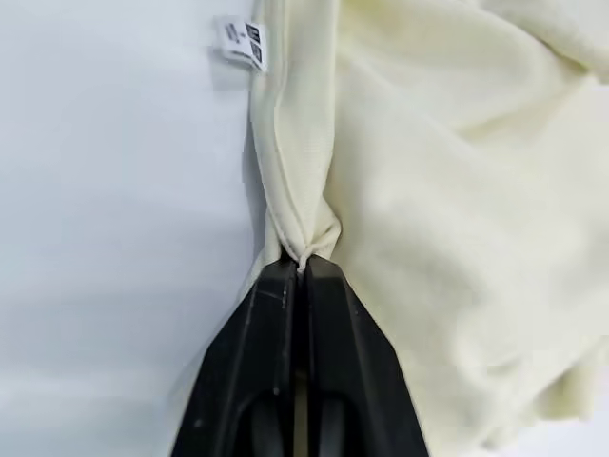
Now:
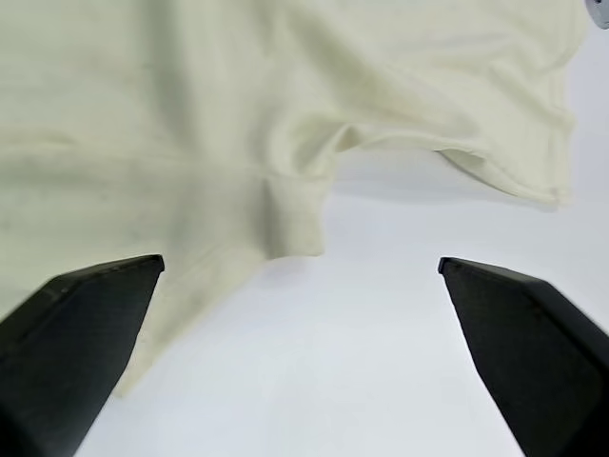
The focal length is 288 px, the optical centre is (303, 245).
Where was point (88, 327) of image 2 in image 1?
on the gripper
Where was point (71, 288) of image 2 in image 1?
on the gripper
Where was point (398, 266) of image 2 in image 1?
out of view
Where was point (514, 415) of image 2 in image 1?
on the gripper
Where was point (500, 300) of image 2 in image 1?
on the gripper
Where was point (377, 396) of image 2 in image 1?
out of view
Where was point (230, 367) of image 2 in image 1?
out of view
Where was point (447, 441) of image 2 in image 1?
out of view
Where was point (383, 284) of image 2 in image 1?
out of view
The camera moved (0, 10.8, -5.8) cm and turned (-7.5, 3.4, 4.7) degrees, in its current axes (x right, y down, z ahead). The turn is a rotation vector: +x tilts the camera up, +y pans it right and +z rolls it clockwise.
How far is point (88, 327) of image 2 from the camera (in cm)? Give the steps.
Match in image 1: it moves with the camera, so can't triangulate
Depth ≈ 6.5 cm
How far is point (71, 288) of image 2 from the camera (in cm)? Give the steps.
Match in image 1: it moves with the camera, so can't triangulate
Depth ≈ 6.2 cm
